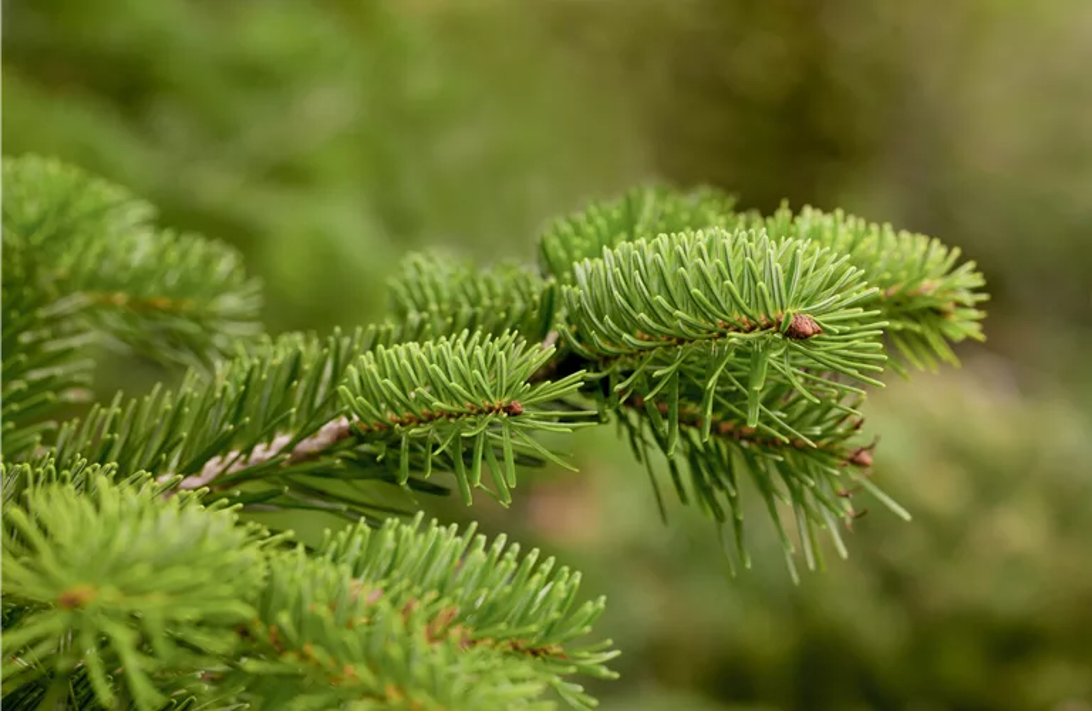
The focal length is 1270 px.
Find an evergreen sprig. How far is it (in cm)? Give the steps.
Pixel: (720, 317)
Endpoints: (566, 314), (882, 323)
Apparent span = sqrt((882 - 566)^2 + (323 - 314)^2) = 316 px
True span: about 7.0 cm
Depth = focal length * true span / apparent span = 1270 * 7.0 / 316 = 28.1 cm
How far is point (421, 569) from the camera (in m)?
0.256
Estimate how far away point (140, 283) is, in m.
0.400
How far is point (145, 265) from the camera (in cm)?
40.1
